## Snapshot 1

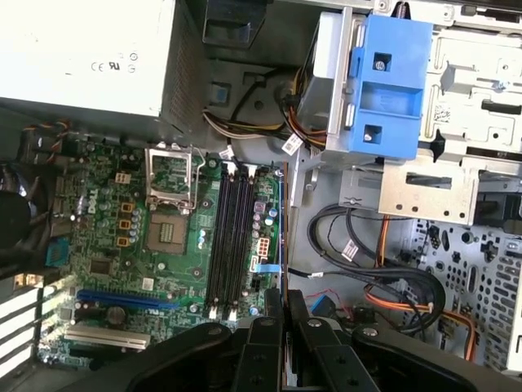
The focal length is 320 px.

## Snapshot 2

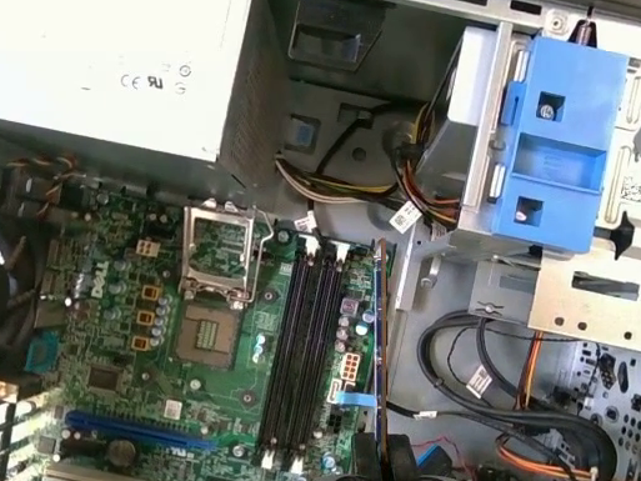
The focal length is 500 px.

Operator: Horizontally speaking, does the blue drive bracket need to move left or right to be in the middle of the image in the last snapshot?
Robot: left
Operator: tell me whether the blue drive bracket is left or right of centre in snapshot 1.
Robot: right
